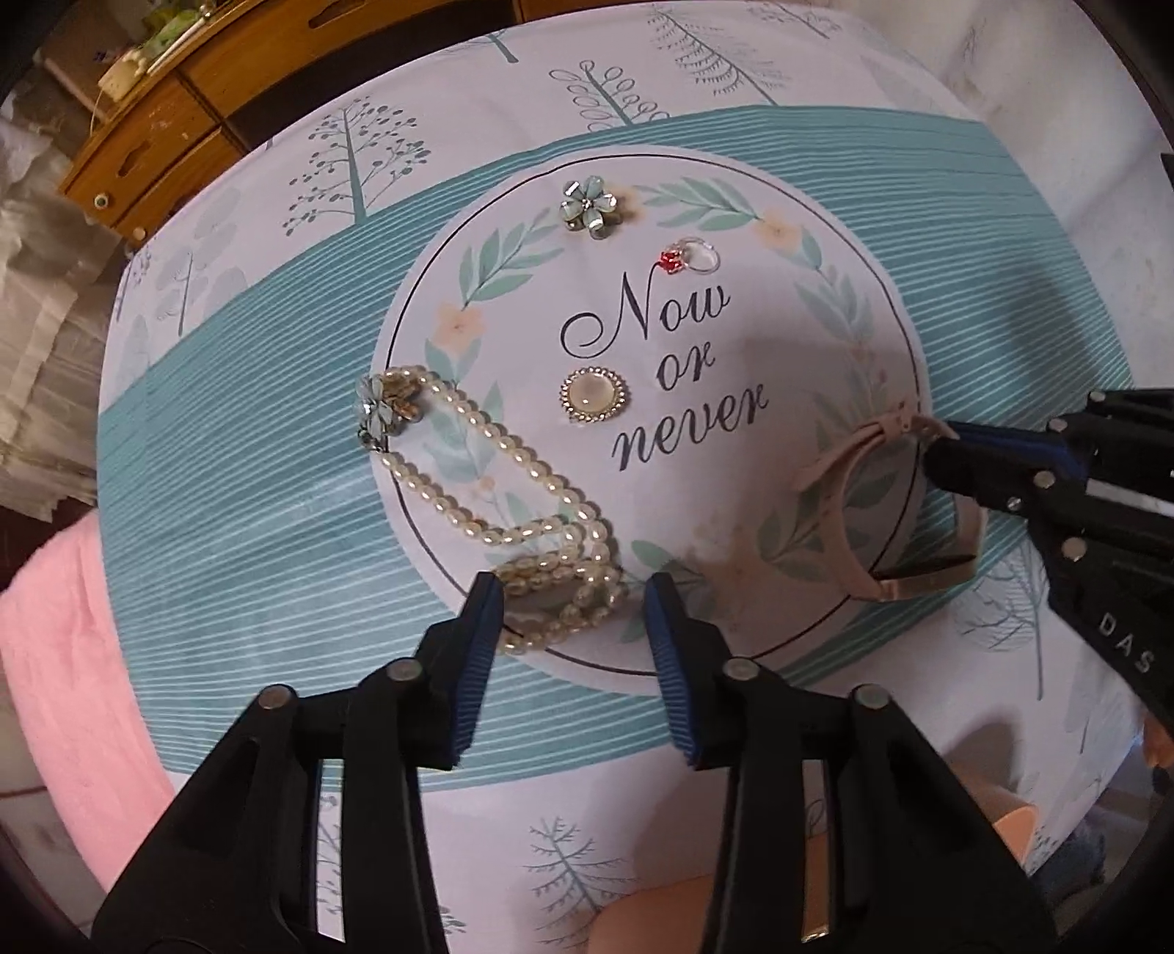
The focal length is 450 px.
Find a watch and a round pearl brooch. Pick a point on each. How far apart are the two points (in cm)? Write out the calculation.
Watch: pixel (835, 505), depth ≈ 11.5 cm
Round pearl brooch: pixel (594, 394), depth ≈ 14.2 cm
Offset in the image plane ≈ 7.7 cm
Depth offset = 14.2 - 11.5 = 2.7 cm
Distance = √(offset in the image plane² + depth offset²) = √(7.7² + 2.7²) = 8.2 cm
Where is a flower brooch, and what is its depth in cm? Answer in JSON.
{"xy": [591, 208], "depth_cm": 14.3}
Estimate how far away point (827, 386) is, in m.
0.135
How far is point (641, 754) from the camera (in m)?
0.122
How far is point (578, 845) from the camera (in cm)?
11.7
